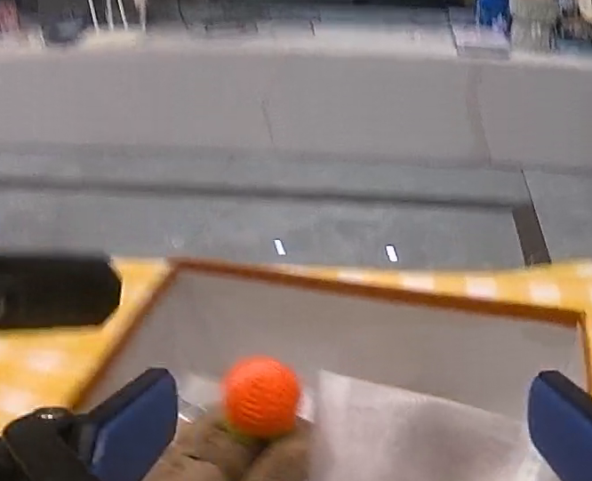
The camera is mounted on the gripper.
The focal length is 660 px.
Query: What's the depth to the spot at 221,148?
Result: 186.6 cm.
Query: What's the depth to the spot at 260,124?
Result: 180.6 cm.
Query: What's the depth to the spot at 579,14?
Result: 163.3 cm.
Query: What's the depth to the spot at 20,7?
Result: 199.9 cm.
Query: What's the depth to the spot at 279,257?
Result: 143.9 cm.
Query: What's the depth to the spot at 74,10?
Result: 194.7 cm.
